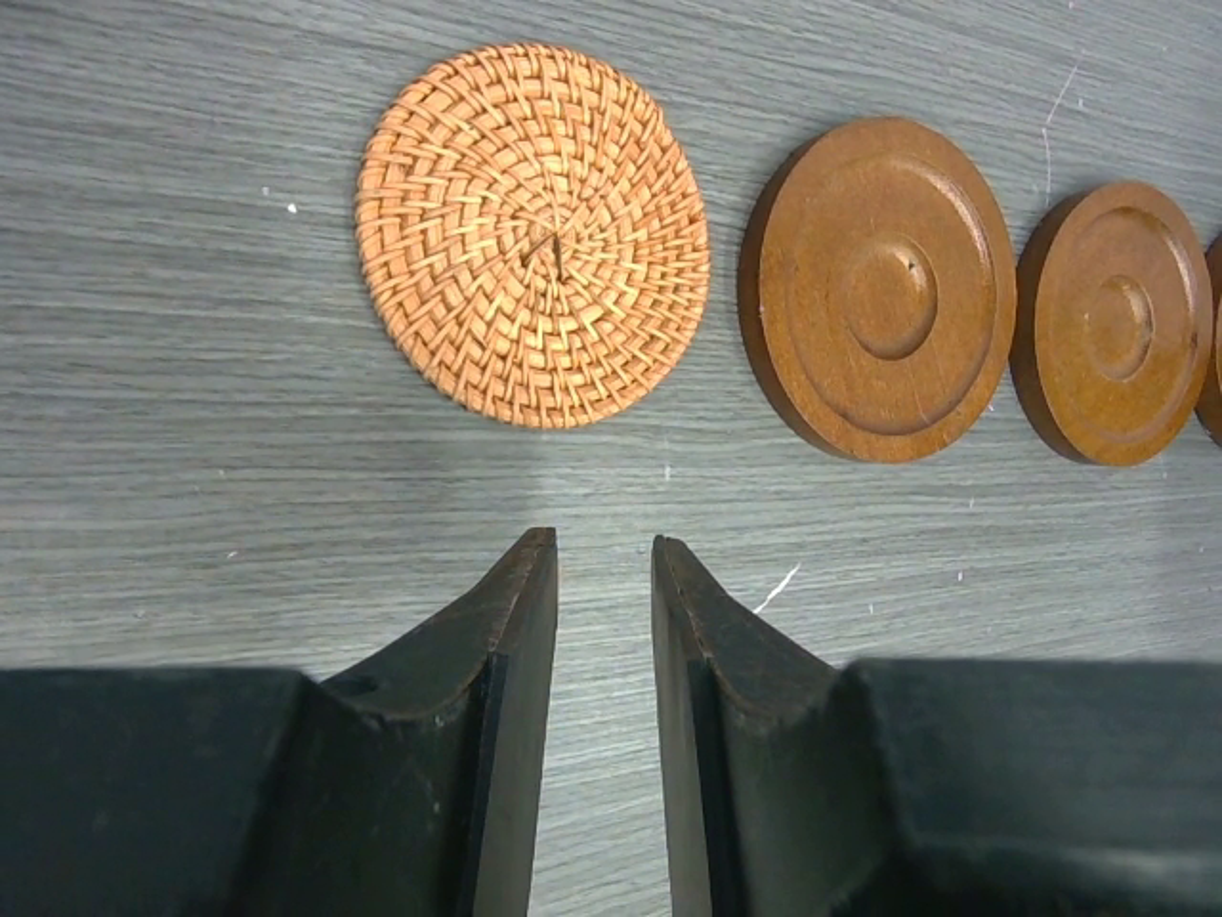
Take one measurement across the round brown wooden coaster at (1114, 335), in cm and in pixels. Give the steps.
Physical span ≈ 10.6 cm
Edges: (1102, 463), (1125, 183)
Span in pixels = √((1125 - 1102)² + (463 - 183)²) = 281 px
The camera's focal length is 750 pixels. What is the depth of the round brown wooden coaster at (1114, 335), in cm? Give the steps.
Depth = focal length × physical span / span in pixels = 750 × 10.6 / 281 = 28.3 cm
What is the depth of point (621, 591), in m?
0.218
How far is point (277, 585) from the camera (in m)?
0.180
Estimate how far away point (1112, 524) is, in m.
0.308
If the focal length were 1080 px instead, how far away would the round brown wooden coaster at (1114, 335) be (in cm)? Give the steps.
Depth = focal length × physical span / span in pixels = 1080 × 10.6 / 281 = 40.7 cm
